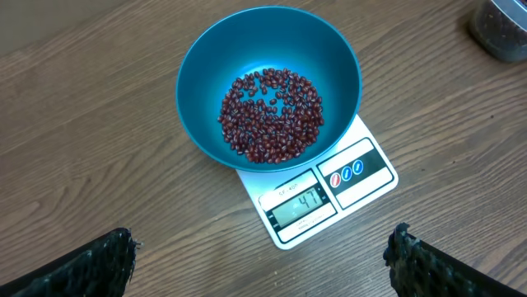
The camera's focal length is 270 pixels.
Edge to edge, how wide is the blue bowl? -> 16.5 cm
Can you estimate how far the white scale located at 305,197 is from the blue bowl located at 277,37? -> 17.6 cm
